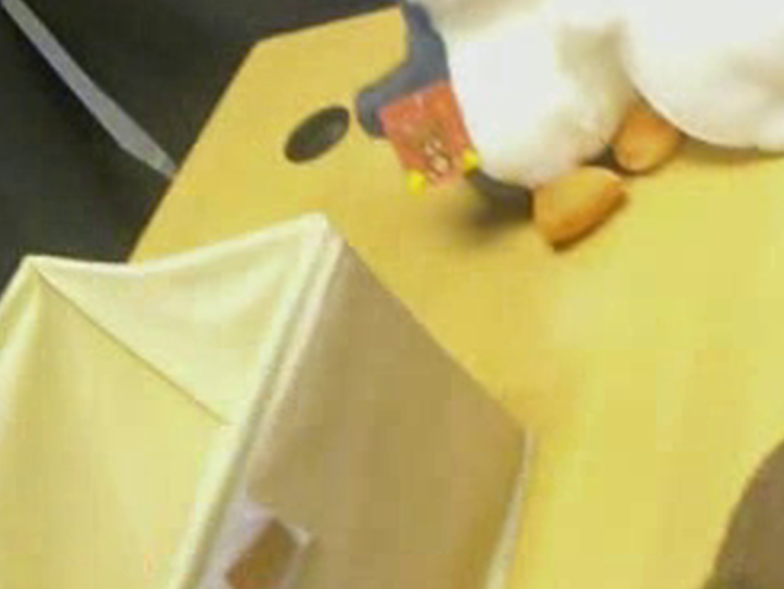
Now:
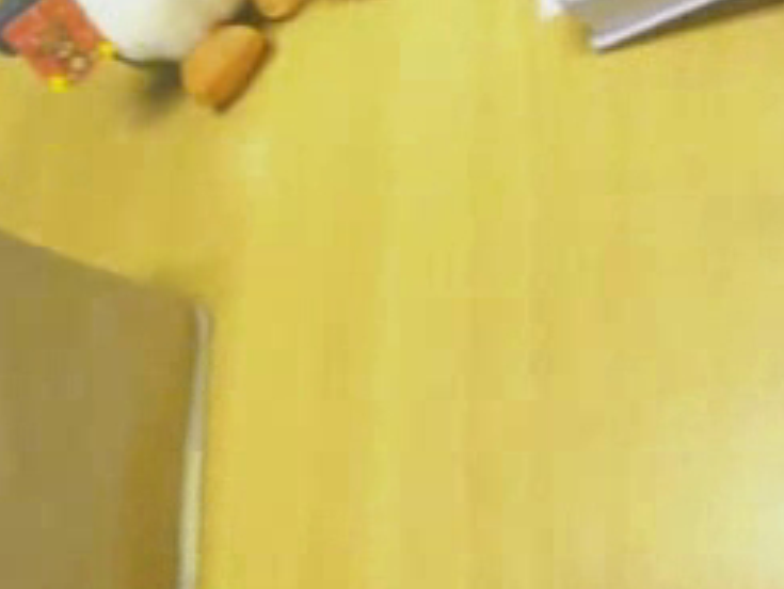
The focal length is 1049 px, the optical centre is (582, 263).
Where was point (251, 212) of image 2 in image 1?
[589, 352]
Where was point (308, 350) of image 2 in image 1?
[653, 485]
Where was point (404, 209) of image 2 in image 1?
[779, 361]
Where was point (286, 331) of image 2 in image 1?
[626, 464]
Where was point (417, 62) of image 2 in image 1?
out of view
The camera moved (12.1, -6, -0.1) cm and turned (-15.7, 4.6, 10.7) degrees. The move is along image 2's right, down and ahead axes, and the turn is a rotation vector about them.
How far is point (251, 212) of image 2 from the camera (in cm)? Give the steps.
In image 1: (589, 352)
Lens distortion: too large to triangulate
Depth ≈ 48.6 cm
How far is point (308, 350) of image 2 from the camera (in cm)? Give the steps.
In image 1: (653, 485)
Lens distortion: too large to triangulate
Depth ≈ 44.1 cm
